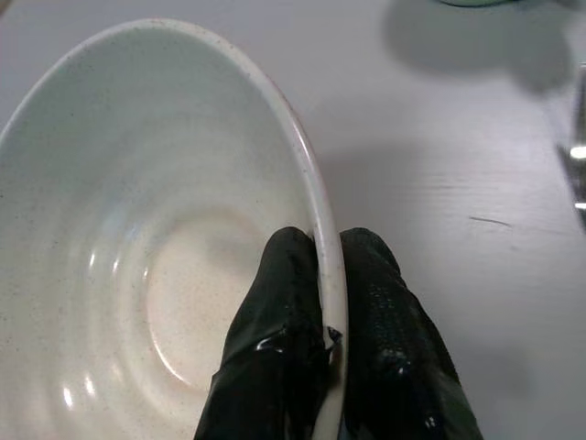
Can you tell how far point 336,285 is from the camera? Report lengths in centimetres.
6.4 cm.
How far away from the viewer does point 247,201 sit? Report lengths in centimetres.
12.9 cm.
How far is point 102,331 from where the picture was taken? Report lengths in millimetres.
148 mm.
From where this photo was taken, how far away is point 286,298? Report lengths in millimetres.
64 mm.
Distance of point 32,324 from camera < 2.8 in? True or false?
False.
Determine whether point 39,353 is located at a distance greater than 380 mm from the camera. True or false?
False.
